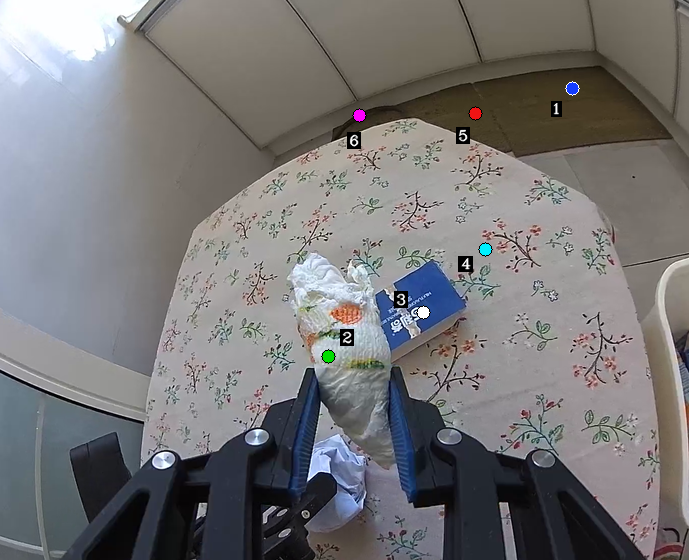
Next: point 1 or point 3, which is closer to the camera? point 3
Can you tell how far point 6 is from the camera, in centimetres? about 92.1 centimeters
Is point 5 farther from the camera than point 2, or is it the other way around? point 5
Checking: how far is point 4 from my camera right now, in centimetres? about 24.9 centimeters
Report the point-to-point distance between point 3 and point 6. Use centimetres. about 88.9 centimeters
